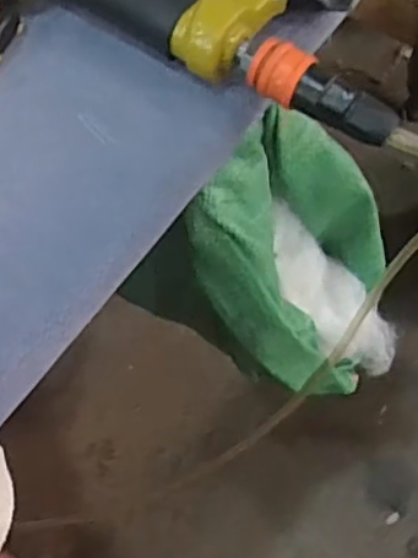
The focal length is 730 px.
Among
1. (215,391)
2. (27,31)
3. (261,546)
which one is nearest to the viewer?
(27,31)

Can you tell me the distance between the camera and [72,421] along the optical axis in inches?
42.51

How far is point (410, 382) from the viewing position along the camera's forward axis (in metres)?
1.136

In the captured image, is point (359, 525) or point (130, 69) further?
point (359, 525)

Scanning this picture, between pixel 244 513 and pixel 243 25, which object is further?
pixel 244 513

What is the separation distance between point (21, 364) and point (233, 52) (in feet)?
0.602

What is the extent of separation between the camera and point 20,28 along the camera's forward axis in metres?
0.399

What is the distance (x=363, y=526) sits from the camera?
1.044m

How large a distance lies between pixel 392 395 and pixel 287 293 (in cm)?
56.4

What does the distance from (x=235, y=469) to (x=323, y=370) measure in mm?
435

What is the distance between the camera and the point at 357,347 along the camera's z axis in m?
0.679

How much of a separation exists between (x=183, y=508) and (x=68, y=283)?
0.784 m

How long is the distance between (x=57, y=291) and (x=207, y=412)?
811 millimetres

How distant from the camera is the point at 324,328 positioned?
67.2 centimetres

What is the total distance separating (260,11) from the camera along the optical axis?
375mm

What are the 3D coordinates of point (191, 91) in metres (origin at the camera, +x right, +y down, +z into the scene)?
(-0.009, -0.098, 0.380)

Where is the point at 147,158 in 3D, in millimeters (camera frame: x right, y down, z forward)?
(-31, -60, 366)

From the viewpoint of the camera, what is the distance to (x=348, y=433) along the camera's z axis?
43.71 inches

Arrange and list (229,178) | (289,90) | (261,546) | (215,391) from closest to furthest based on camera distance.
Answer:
(289,90), (229,178), (261,546), (215,391)

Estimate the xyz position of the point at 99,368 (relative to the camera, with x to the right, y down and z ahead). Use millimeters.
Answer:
(-168, 138, 1120)

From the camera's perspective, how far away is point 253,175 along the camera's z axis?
1.671ft

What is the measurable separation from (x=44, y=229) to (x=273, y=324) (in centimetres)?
24.6

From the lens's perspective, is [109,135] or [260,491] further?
[260,491]
